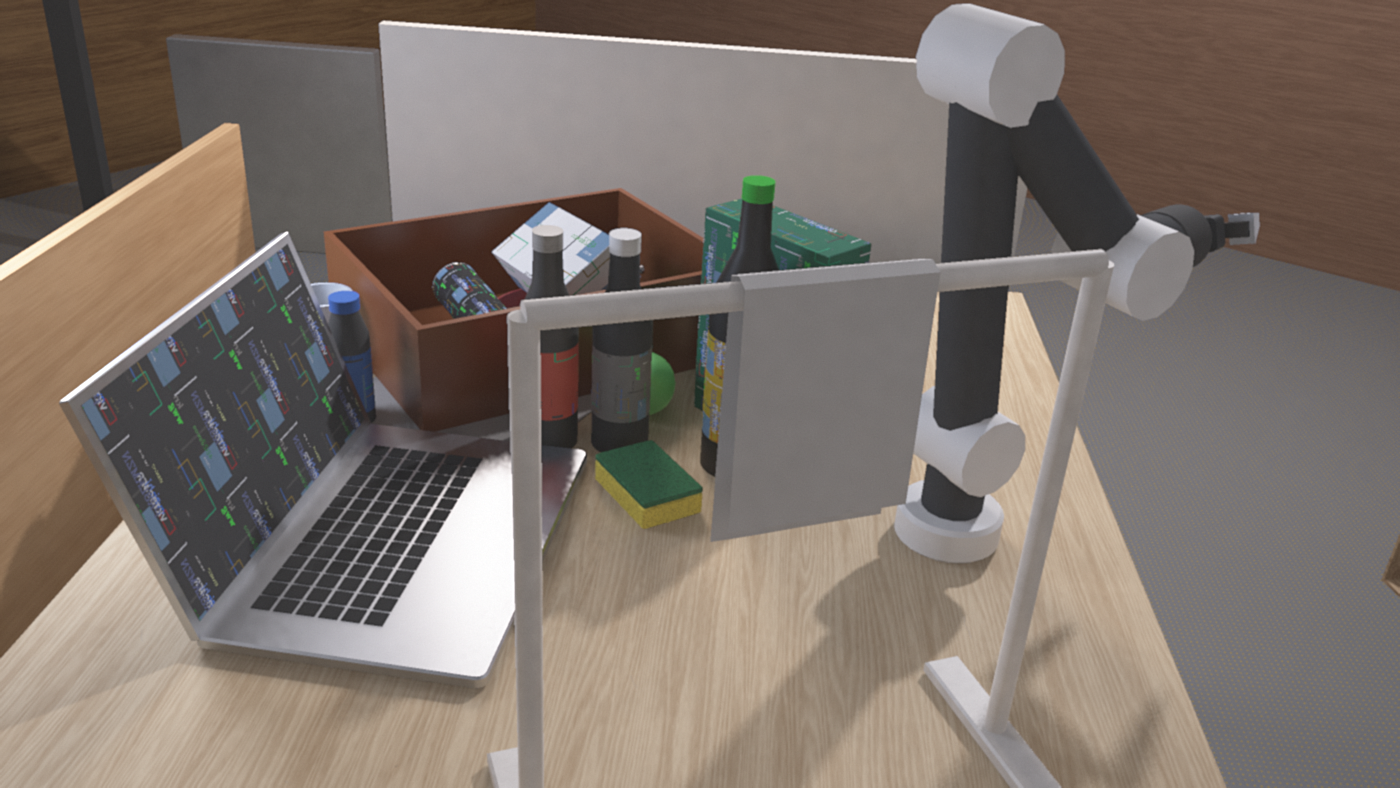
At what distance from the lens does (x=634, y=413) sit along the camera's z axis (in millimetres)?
1212

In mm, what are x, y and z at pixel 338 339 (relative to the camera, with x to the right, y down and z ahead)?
(-363, -55, 1203)

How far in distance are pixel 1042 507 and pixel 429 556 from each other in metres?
0.528

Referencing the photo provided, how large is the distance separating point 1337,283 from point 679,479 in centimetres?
329.1

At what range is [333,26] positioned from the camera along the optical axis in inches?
178.15

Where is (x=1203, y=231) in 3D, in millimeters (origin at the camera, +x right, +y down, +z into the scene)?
(434, -140, 1034)

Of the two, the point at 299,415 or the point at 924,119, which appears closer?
the point at 299,415

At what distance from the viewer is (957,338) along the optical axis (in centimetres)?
100.6

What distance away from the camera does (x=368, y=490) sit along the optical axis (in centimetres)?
112.6

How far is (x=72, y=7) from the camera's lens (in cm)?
303.7

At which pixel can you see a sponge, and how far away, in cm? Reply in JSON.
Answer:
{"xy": [648, 484], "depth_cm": 113.4}

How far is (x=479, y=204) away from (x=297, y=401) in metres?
0.768

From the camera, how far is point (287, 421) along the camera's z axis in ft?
3.594

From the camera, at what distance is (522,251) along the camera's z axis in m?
1.411

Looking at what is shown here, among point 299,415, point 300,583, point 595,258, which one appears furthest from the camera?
point 595,258

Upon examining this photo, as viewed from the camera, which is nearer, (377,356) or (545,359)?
(545,359)

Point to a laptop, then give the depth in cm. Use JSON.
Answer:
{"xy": [305, 491], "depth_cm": 110.4}

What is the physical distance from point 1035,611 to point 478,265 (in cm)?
83.2

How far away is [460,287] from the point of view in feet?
4.420
